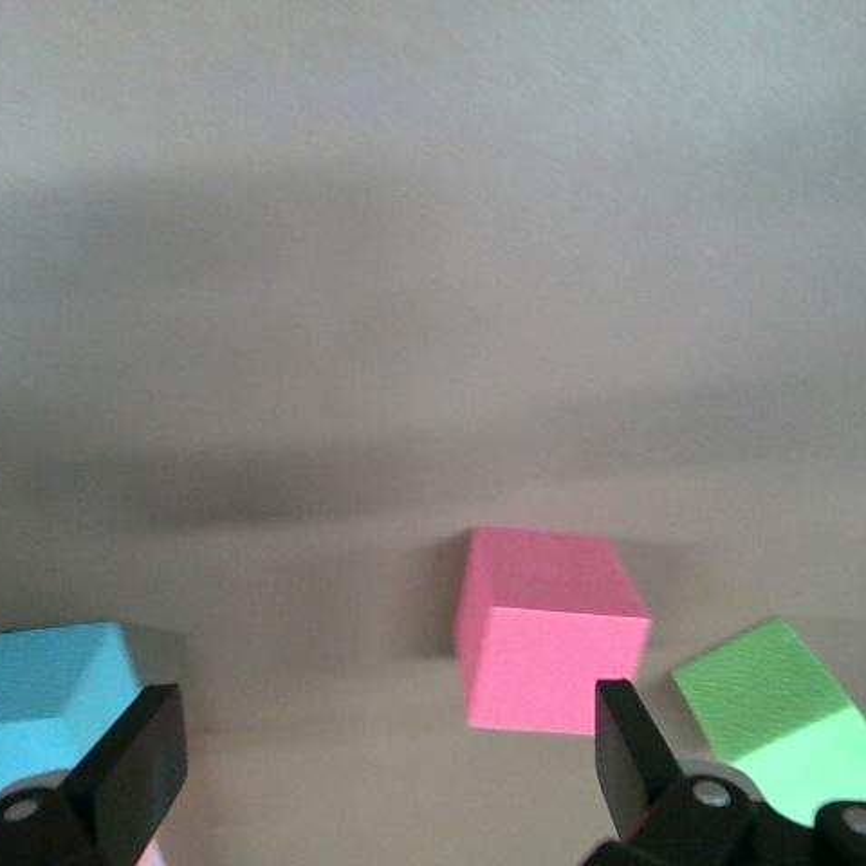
<question>If I'm looking into the lens and want the light blue block at (31, 699) moved next to the green cube at (778, 717), do I move it to my right or left?</question>
<answer>Left.</answer>
<question>If you numbered the green cube at (778, 717) and the deep pink-red block at (552, 614) from left to right, which would get number 1: the green cube at (778, 717) or the deep pink-red block at (552, 614)?</question>
<answer>The deep pink-red block.</answer>
<question>If a box is put right beside the light blue block at (31, 699) on its left-hand side in the picture, is it horizontally closer to the deep pink-red block at (552, 614) than the light blue block at (31, 699) is?</question>
<answer>No.</answer>
